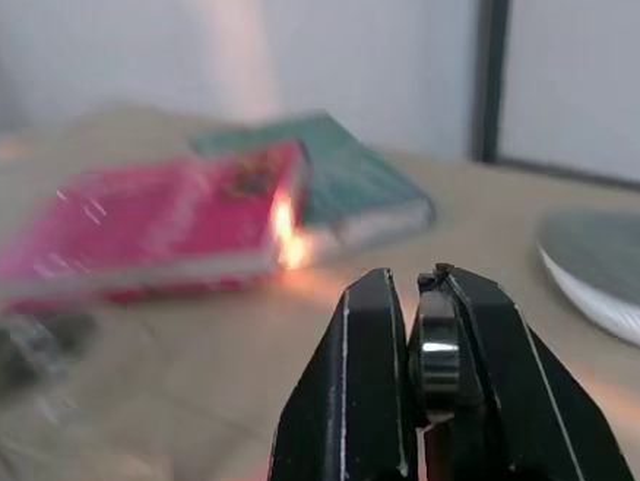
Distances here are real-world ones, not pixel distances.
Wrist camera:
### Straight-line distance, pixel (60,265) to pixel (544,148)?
Around 636mm.

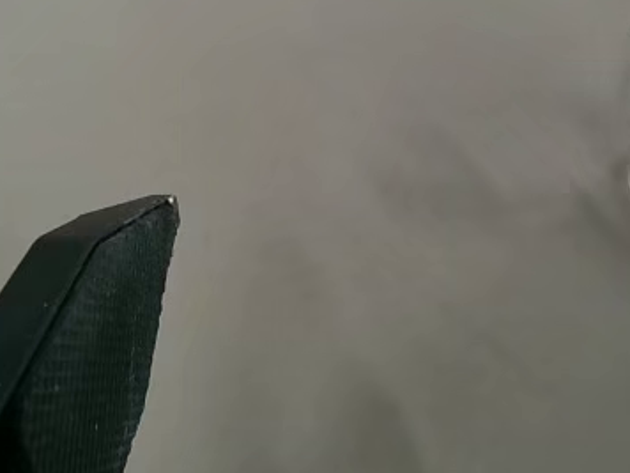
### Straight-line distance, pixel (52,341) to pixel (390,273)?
Around 106mm.

